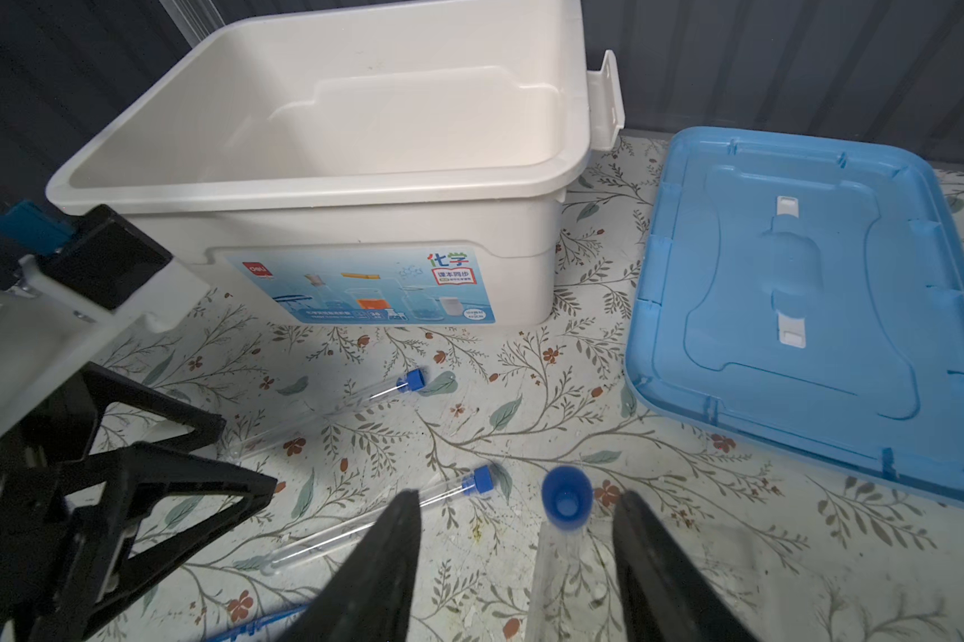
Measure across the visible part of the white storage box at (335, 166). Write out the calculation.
Actual size ≈ 26.2 cm
Edges: (319, 11), (353, 323)
Size in the image = √((353 - 319)² + (323 - 11)²) = 314 px
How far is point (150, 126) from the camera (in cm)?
27.7
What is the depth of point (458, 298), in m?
0.294
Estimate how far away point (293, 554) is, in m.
0.258
